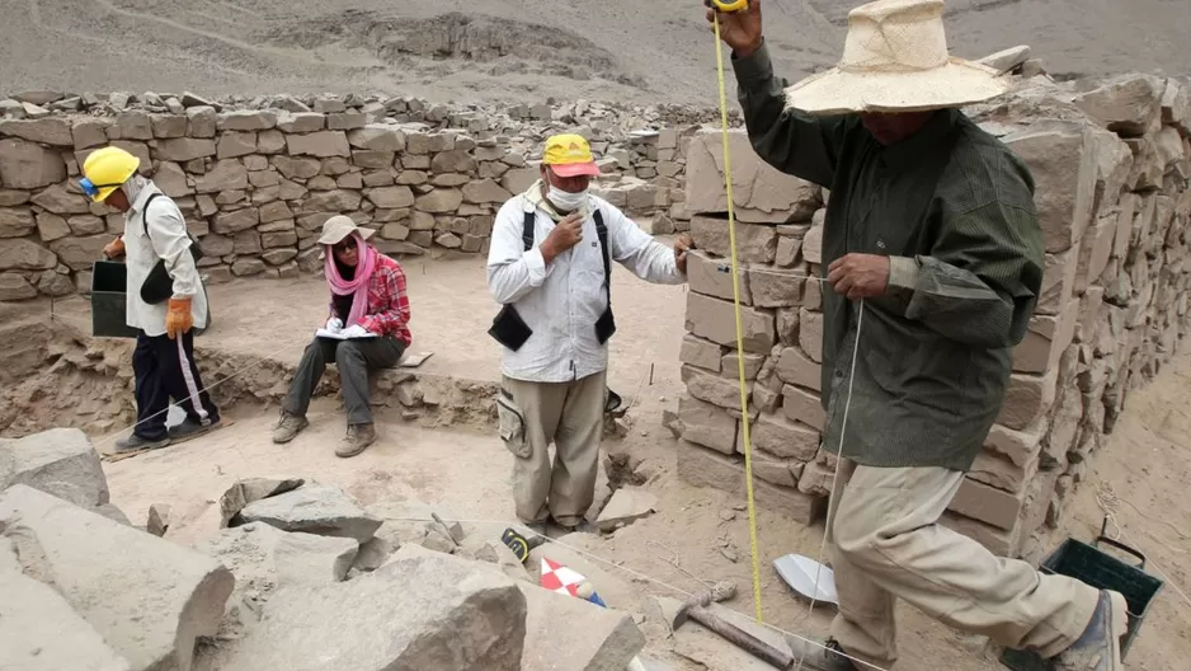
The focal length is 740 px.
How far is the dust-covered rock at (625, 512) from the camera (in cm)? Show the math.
Edges: (594, 522), (657, 497)
Physical size ≈ 37.7 cm
Size in the image = √((657 − 594)² + (522 − 497)²) = 68 px
Distance from the camera = focal length × physical size ÷ size in the image = 740 × 37.7 ÷ 68 = 410.3 cm
